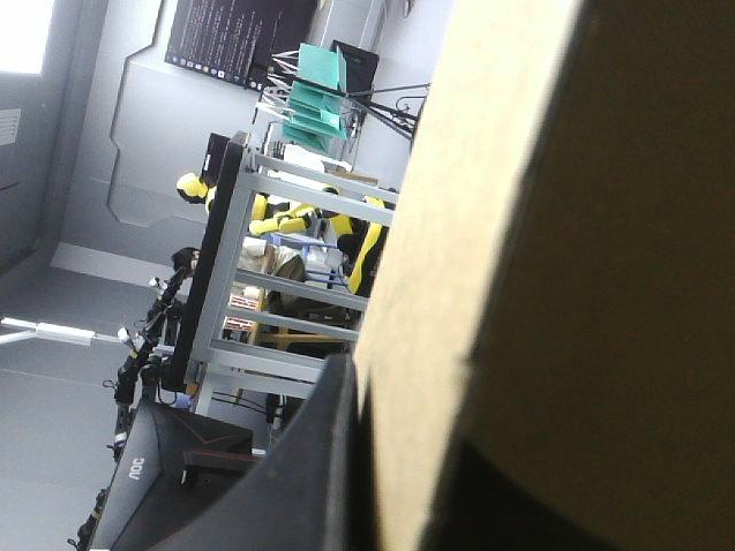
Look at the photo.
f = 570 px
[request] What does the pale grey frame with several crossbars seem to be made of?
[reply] Metal
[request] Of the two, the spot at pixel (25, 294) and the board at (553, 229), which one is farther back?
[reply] The spot at pixel (25, 294).
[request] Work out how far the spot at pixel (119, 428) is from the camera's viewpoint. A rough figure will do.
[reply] About 2.0 m.
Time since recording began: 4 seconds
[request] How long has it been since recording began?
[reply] 4 seconds
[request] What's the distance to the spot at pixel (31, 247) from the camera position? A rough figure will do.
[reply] About 5.5 m.
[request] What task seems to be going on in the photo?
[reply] It's unclear, because a tan and brown surface close to the camera blocks much of the view.
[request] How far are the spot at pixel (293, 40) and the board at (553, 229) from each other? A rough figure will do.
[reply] About 5.6 m.
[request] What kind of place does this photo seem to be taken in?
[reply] A robotics lab or workshop
